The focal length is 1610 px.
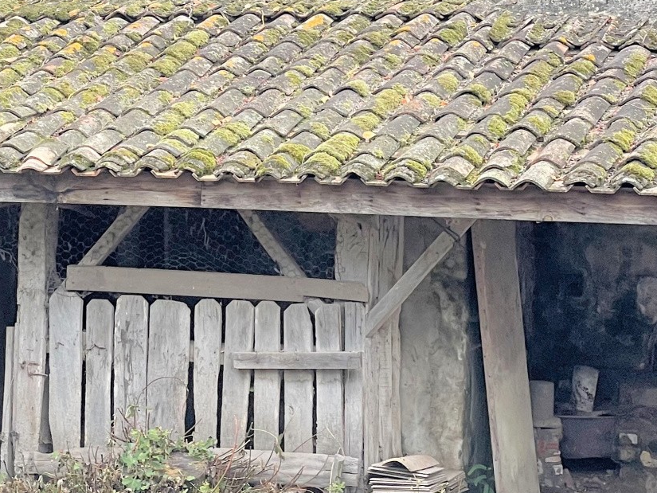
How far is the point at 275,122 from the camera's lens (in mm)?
9496

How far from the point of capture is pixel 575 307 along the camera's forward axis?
1184cm

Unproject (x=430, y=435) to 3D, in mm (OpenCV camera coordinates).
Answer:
(648, 1197, 10345)

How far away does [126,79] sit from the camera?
410 inches

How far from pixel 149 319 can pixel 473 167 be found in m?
2.52

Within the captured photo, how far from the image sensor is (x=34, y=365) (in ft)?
33.7

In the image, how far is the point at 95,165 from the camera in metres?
9.07

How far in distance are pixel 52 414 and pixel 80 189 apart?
1665 mm

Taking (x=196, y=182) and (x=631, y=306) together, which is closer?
(x=196, y=182)

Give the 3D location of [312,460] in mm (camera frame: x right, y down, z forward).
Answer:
(-97, 1298, 9885)

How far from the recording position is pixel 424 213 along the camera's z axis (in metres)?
8.87

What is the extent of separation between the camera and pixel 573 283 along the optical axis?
11.8m

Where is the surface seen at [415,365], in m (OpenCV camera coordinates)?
(0.55, 0.75, 10.35)

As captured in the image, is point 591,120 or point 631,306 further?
point 631,306

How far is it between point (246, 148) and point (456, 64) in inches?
71.0

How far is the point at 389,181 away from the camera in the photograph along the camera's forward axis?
28.5 feet

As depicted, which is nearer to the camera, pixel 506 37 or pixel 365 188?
pixel 365 188

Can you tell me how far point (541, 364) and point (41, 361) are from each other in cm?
375

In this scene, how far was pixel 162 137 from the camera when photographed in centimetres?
940

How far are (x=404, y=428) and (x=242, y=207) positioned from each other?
2058 mm

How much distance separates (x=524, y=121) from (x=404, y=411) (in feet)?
7.06
